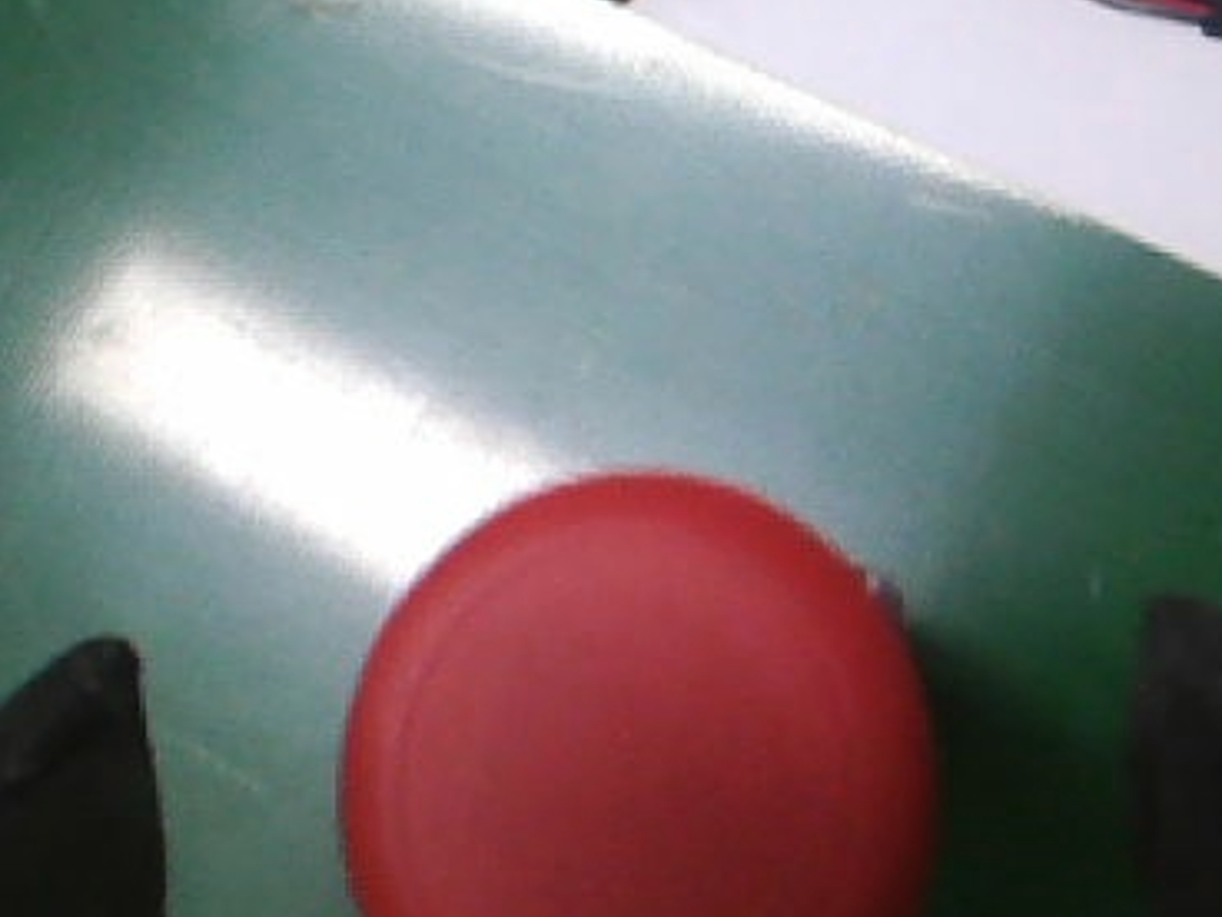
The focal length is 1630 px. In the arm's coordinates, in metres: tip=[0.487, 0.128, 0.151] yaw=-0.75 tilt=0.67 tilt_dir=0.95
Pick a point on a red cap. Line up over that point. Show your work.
Red cap: at (642, 789)
Going straight down, the gripper lands at: (665, 750)
Gap right in the image ≈ 0.000 m
Gap up in the image ≈ -0.003 m
Image right, in the arm's axes = (cos(yaw), sin(yaw)) = (cos(-0.75), sin(-0.75)) = (0.732, -0.682)
Image up, in the arm's axes = (-sin(yaw), cos(yaw)) = (0.682, 0.732)
Move = gap right × image right + gap up × image up = 0.000 × (0.732, -0.682) + (-0.003) × (0.682, 0.732) = (-0.002, -0.002) m
New position = tip + move = (0.487, 0.128) + (-0.002, -0.002) = (0.485, 0.126) m
Distance to move = √((-0.002)² + (-0.002)²) = 0.003 m
Lined up before moving (within 0.02 m)? 0.003 < 0.02, so yes
